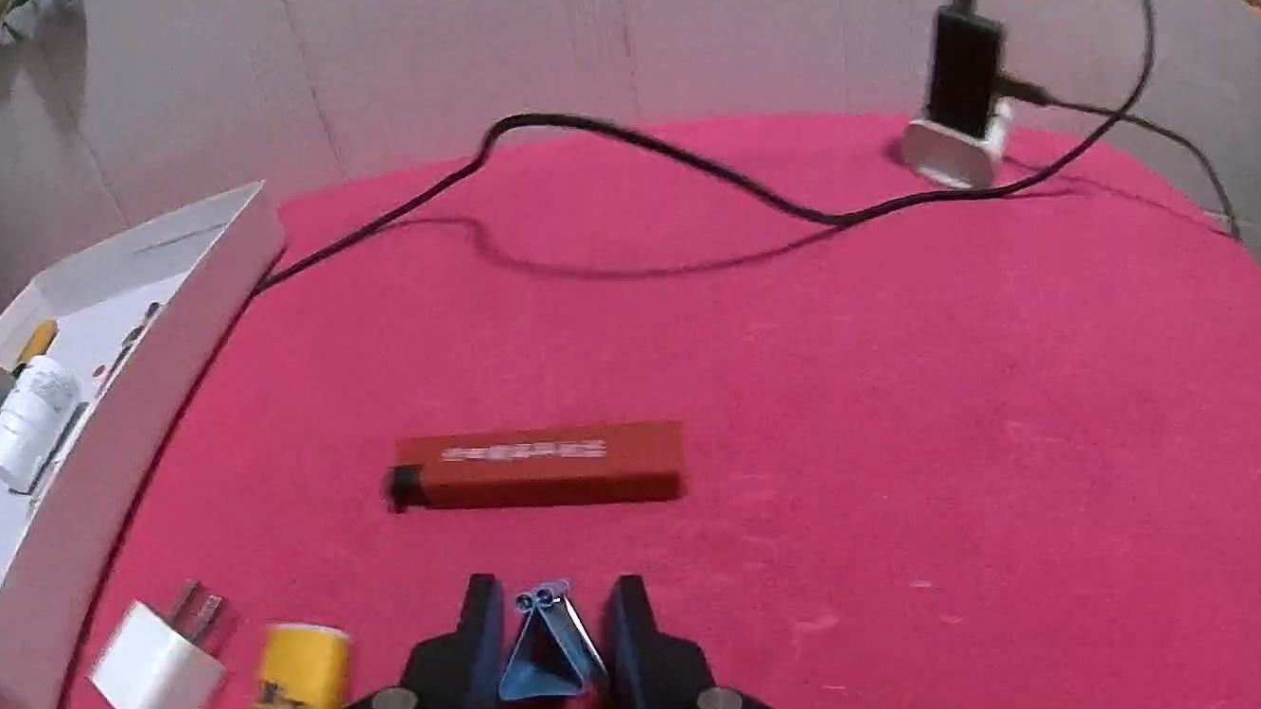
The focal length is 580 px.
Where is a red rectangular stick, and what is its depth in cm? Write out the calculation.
Pixel: (538, 463)
Opposite edges: (385, 475), (683, 459)
Span in the image = sqrt((683 - 385)**2 + (475 - 459)**2) = 298 px
Actual span ~ 7.9 cm
Distance from the camera = focal length * actual span / span in the image = 580 * 7.9 / 298 = 15.4 cm
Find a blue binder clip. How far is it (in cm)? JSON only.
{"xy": [543, 652], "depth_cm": 11.8}
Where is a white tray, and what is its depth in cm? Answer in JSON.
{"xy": [117, 444], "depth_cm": 16.7}
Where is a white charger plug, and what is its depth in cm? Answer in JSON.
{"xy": [160, 662], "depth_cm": 11.0}
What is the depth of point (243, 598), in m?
0.148
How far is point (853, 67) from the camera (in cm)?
28.5
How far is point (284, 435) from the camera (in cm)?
19.0
